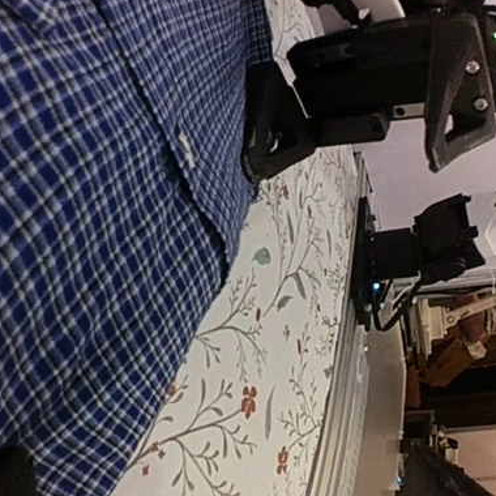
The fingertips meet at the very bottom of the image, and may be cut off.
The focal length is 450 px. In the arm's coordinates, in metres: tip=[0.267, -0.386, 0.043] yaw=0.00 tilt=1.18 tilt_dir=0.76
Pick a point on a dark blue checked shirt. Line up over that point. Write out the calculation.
Dark blue checked shirt: at (28, 192)
Where the gripper would land: (90, 452)
Gap right in the picture ≈ -0.033 m
Gap up in the picture ≈ 0.064 m
Picture right, in the arm's axes = (cos(yaw), sin(yaw)) = (cos(0.00), sin(0.00)) = (1.000, 0.000)
Picture up, in the arm's axes = (-sin(yaw), cos(yaw)) = (0.000, 1.000)
Move = gap right × picture right + gap up × picture up = -0.033 × (1.000, 0.000) + 0.064 × (0.000, 1.000) = (-0.033, 0.064) m
Target = tip + move = (0.267, -0.386) + (-0.033, 0.064) = (0.234, -0.322) m
Distance to move = √((-0.033)² + 0.064²) = 0.072 m
Lined up to begin with (within 0.02 m)? 0.072 ≥ 0.02, so no
